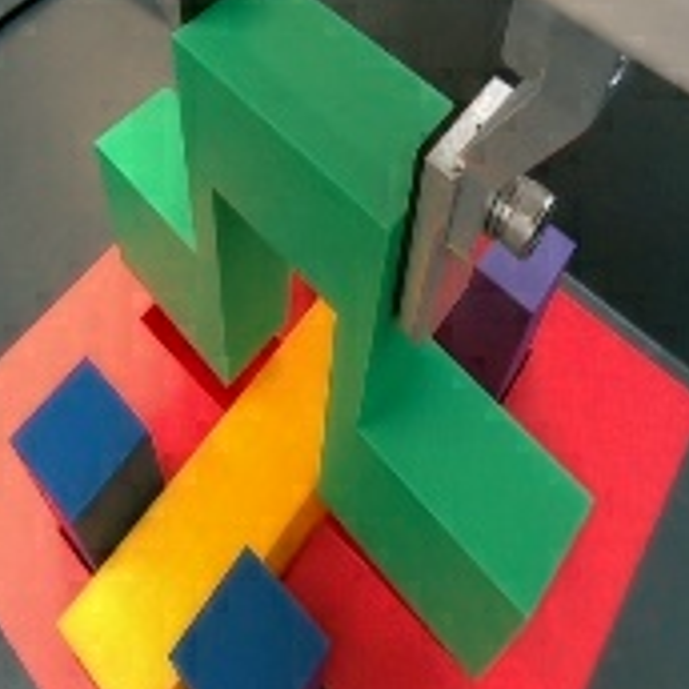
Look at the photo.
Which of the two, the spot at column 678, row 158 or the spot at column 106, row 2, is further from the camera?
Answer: the spot at column 106, row 2
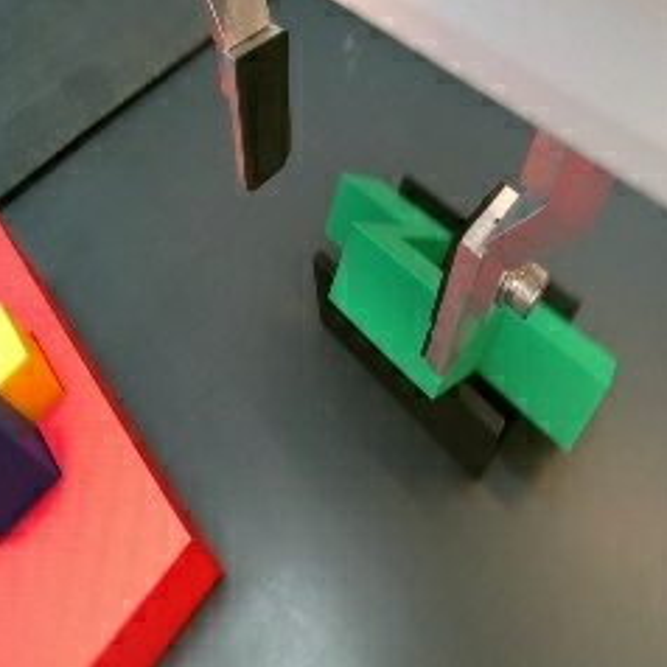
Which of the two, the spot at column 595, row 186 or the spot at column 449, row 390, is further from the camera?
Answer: the spot at column 449, row 390
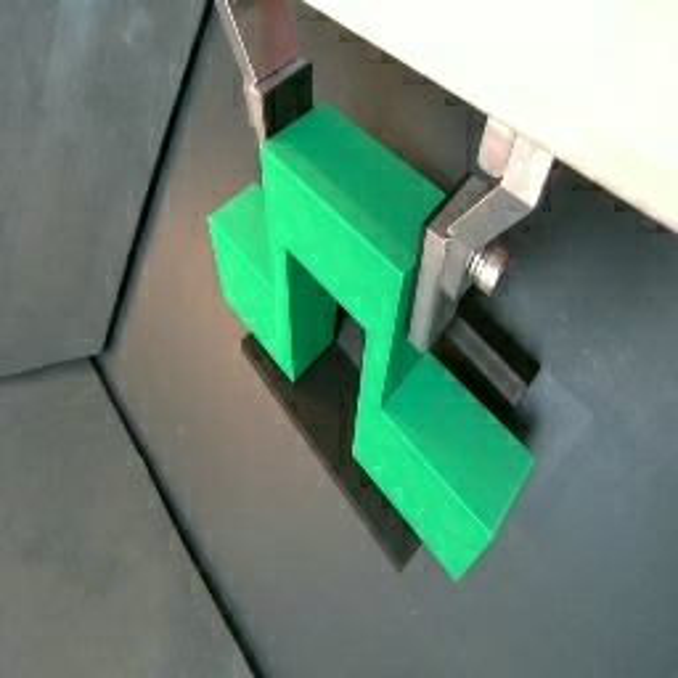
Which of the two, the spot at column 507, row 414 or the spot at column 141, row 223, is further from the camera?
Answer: the spot at column 141, row 223
